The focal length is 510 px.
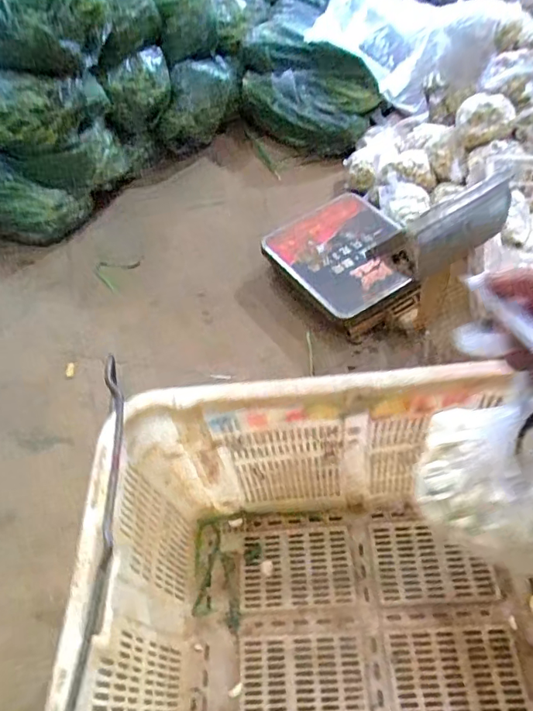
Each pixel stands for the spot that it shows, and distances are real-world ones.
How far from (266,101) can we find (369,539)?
1278 millimetres

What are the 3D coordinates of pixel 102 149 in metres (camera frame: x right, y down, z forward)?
(-0.445, -0.561, 1.377)

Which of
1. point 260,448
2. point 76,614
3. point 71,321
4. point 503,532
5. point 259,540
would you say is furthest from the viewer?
point 71,321

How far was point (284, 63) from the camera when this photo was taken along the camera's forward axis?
1499 mm

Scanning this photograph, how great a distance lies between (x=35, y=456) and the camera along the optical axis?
106.4cm

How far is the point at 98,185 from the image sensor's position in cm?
142.7

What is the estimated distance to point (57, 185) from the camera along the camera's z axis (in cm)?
135.0

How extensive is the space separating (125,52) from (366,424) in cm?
119.3

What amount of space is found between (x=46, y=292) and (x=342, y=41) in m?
1.134

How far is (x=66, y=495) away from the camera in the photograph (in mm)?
1008

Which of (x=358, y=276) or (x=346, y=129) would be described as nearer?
(x=358, y=276)

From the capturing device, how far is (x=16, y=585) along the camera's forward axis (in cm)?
89.6

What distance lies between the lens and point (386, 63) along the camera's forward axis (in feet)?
4.961

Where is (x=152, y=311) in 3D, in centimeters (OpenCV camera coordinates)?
(-28.0, -10.7, 124.2)

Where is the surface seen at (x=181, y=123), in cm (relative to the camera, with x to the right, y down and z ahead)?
(-25.8, -70.7, 154.4)

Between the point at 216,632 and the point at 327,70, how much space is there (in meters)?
1.482

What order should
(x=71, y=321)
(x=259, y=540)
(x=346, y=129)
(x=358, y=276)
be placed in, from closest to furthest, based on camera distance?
(x=259, y=540) < (x=358, y=276) < (x=71, y=321) < (x=346, y=129)

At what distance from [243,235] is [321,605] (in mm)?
986

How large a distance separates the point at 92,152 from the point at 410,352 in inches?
38.75

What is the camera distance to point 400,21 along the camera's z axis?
5.119ft

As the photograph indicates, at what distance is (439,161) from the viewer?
49.83 inches

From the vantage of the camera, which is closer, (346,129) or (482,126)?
(482,126)
